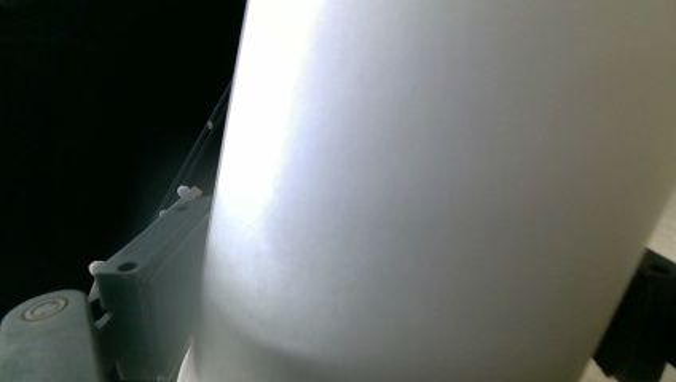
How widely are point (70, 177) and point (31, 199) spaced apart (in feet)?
0.370

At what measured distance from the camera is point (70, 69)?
103.3 cm

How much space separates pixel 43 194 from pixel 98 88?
0.355 m

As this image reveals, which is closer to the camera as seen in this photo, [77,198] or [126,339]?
[126,339]

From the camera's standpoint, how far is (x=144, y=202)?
1.110 m

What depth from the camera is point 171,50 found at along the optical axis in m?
1.162

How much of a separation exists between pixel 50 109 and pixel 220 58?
0.533m

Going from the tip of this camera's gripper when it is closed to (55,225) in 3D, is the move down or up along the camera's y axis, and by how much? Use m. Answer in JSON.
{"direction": "down", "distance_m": 0.096}

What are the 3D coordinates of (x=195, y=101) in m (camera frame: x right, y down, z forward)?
(-0.488, -0.308, 1.187)

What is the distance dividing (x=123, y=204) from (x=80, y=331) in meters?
1.206

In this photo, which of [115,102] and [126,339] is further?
[115,102]

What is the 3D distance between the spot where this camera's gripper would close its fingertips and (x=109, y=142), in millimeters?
1211

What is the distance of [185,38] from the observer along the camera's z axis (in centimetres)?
118.2

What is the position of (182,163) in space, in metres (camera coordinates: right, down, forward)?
(-0.519, -0.092, 1.160)

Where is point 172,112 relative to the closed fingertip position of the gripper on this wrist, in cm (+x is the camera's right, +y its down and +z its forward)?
(-55.9, -26.9, 104.4)

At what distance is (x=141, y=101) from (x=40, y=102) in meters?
0.257

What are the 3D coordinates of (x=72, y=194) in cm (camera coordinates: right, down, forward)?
(-79.0, 1.4, 102.6)

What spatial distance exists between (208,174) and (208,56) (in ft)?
1.365

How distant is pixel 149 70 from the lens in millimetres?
1131

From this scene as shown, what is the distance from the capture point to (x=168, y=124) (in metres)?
1.151

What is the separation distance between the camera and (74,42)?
1039 mm

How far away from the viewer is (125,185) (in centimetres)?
108.9

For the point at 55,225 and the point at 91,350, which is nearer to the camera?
the point at 91,350

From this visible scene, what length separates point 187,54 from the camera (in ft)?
3.878

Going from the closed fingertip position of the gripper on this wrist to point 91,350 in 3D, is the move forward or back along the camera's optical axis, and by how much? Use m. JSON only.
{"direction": "back", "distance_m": 0.060}
